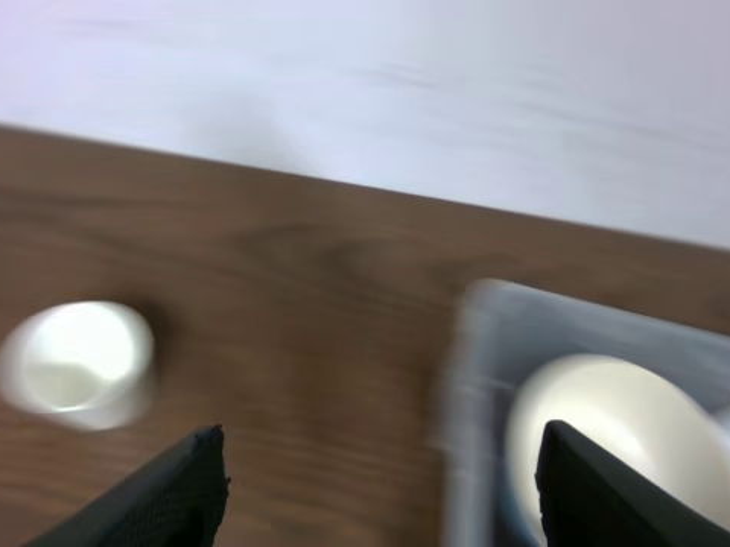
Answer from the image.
Would the container at pixel (478,379) sit on the right once the photo is rotated through 180 degrees? No
Would moving the gripper right in the camera's view bring it closer to the white cup at pixel (75,366)? No
